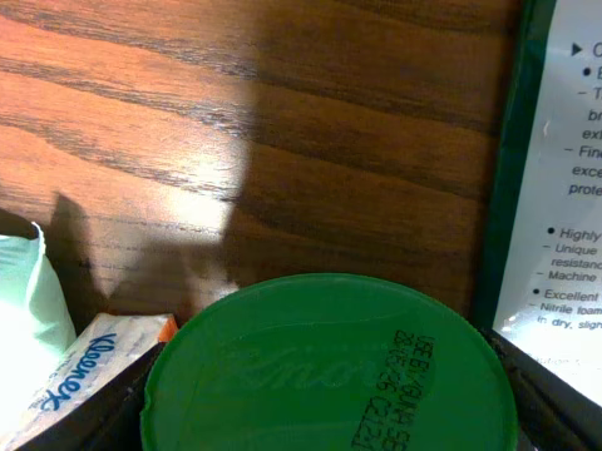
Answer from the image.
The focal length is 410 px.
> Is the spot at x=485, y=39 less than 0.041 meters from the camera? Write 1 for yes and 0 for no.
0
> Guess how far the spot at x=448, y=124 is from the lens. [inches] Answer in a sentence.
The spot at x=448, y=124 appears at a camera distance of 3.4 inches.
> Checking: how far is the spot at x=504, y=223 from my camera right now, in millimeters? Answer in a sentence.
Seen from the camera, the spot at x=504, y=223 lies at a depth of 88 millimeters.
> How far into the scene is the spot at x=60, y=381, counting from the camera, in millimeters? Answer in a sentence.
The distance from the camera to the spot at x=60, y=381 is 97 millimeters.
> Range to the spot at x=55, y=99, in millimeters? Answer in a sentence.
The spot at x=55, y=99 has a depth from the camera of 96 millimeters.
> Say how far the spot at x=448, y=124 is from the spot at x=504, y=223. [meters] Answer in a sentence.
From the spot at x=448, y=124 to the spot at x=504, y=223 it is 0.025 meters.
